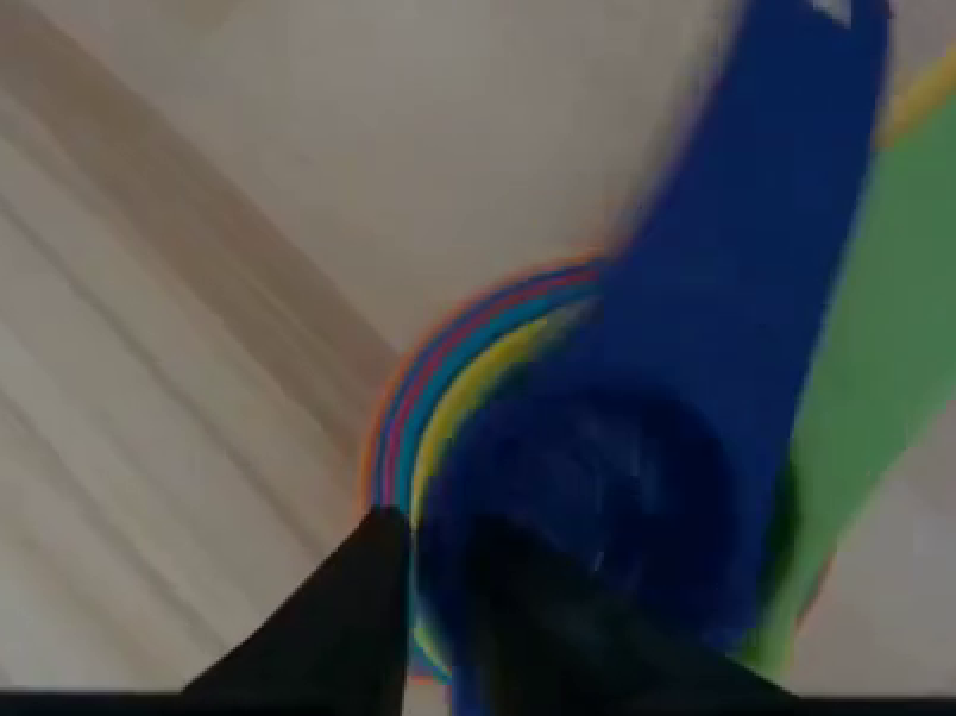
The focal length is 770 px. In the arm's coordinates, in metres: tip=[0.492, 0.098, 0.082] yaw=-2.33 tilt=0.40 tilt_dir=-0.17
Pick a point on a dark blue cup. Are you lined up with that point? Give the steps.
Dark blue cup: pixel (626, 491)
Where the gripper would land: (502, 486)
Error right in the picture ≈ 0.025 m
Error up in the picture ≈ 0.007 m
Picture right, in the arm's axes = (cos(yaw), sin(yaw)) = (cos(-2.33), sin(-2.33)) = (-0.688, -0.725)
Picture up, in the arm's axes = (-sin(yaw), cos(yaw)) = (0.725, -0.688)
Move = error right · picture right + error up · picture up = 0.025 · (-0.688, -0.725) + 0.007 · (0.725, -0.688) = (-0.012, -0.023) m
Target = tip + move = (0.492, 0.098) + (-0.012, -0.023) = (0.480, 0.075) m
Length of the move = √((-0.012)² + (-0.023)²) = 0.026 m
Lined up (within 0.02 m)? 0.026 ≥ 0.02, so no
